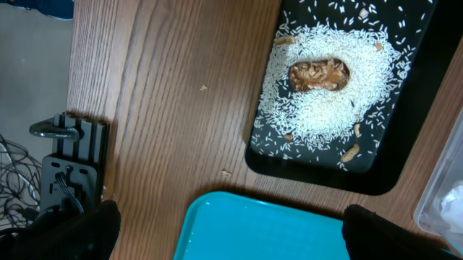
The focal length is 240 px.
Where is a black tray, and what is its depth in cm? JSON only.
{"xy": [401, 137], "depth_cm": 28.8}
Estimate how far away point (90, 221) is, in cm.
7.6
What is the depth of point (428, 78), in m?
0.267
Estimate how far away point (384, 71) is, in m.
0.275
